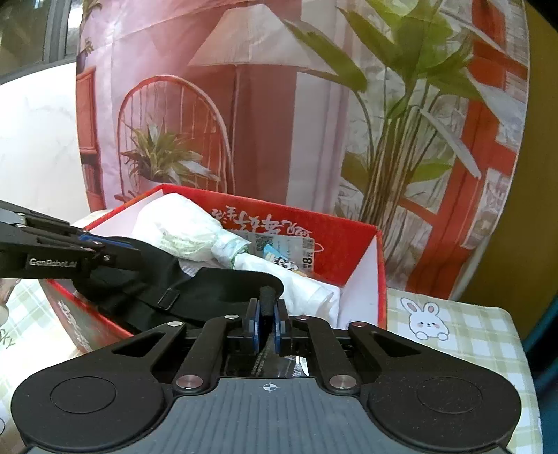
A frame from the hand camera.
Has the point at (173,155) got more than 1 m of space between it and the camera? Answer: no
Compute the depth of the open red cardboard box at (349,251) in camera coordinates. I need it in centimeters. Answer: 30.5
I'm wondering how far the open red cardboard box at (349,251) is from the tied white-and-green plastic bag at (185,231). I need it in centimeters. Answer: 19.1
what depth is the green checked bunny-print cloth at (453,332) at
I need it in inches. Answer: 11.8
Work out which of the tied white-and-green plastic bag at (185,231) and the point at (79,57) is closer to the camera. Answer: tied white-and-green plastic bag at (185,231)
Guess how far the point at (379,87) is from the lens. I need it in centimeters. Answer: 32.8
